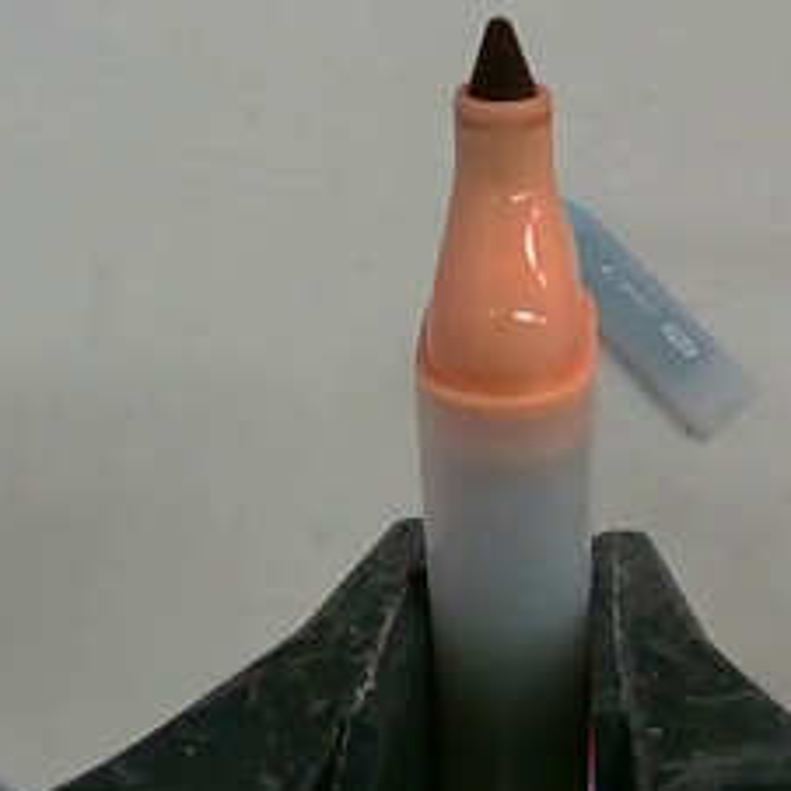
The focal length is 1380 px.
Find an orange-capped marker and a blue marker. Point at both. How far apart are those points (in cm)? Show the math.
Orange-capped marker: at (505, 355), depth ≈ 10.4 cm
Blue marker: at (652, 337), depth ≈ 40.6 cm
Gap across the image ≈ 3.2 cm
Depth gap = 40.6 - 10.4 = 30.2 cm
Straight-line distance = √(gap across the image² + depth gap²) = √(3.2² + 30.2²) = 30.4 cm
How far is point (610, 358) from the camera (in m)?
0.41
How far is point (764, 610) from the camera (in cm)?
39.2
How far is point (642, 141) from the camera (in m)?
0.45
